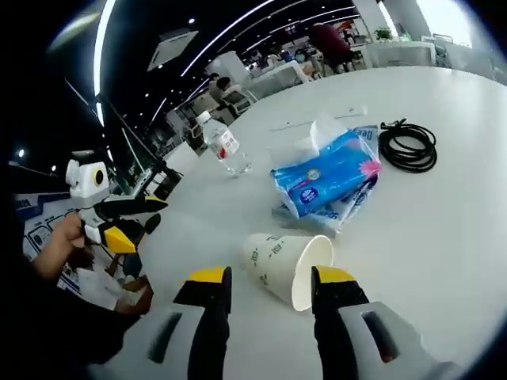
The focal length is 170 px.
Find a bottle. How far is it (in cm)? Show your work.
Location: (219, 138)
Endpoints: (212, 151), (232, 135)
Span in the image = √((232 - 212)² + (151 - 135)²) = 26 px
Real span ≈ 5.8 cm
Depth = focal length · real span / span in the image = 170 · 5.8 / 26 = 37.9 cm
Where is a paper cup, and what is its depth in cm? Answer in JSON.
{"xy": [280, 261], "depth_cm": 13.9}
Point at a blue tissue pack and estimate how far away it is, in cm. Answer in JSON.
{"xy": [315, 182], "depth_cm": 20.4}
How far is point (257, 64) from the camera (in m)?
3.388
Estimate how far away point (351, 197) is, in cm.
19.6
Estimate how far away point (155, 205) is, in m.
0.280
